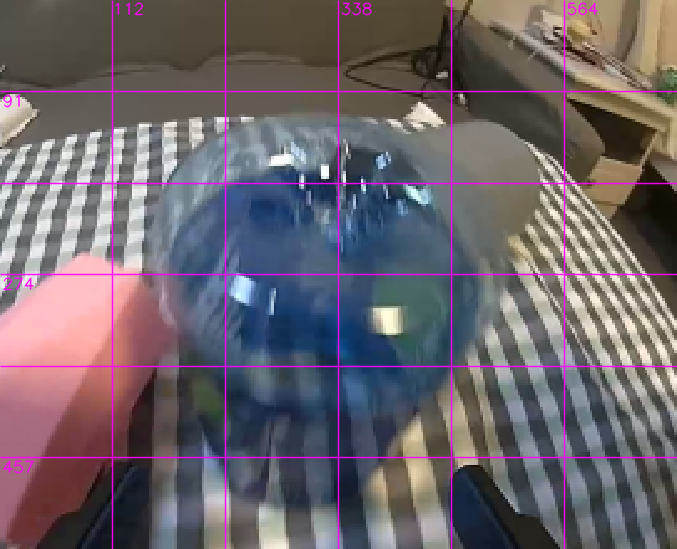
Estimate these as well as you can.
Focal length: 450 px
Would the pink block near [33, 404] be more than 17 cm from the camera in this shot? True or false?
False.
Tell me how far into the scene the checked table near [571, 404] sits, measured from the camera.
18.7 cm.
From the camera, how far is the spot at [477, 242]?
9.0 cm.
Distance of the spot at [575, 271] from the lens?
26.1 cm.
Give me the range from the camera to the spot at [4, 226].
21.1 cm.
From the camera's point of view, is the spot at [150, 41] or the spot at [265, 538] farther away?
The spot at [150, 41].
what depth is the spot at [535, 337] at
21.2 cm.
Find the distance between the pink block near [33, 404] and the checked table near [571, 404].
21.3 cm.
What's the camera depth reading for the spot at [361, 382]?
7.5 cm.
